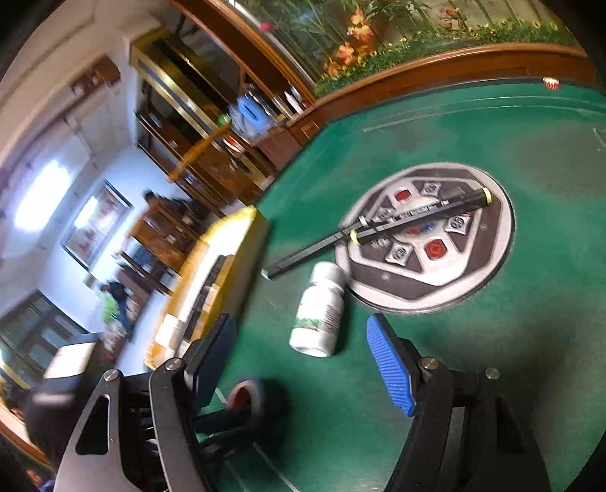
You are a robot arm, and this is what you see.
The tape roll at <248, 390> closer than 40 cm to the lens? yes
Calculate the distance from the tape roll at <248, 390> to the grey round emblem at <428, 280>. 17.3 cm
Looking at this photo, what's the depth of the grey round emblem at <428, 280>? 16.5 cm
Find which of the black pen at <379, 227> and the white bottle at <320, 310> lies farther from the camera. the black pen
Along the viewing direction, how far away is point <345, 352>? 17.3 cm
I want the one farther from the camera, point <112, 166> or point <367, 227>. point <112, 166>
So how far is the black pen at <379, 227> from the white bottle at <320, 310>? 10.2 cm
